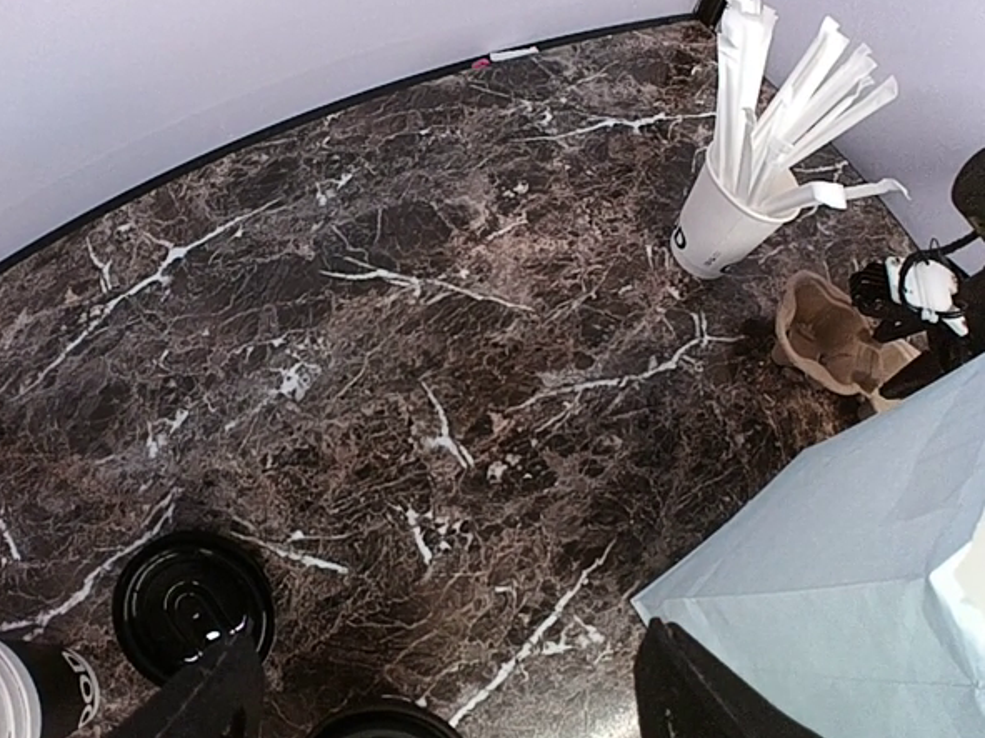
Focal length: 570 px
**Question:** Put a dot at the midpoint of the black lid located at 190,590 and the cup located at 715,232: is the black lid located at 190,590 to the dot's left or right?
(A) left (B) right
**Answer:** A

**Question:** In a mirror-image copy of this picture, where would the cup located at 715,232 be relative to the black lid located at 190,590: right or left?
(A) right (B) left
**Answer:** B

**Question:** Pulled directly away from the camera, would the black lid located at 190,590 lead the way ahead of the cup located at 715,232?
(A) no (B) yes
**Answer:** A

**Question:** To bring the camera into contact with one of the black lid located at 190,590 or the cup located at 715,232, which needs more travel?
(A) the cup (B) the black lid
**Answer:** A

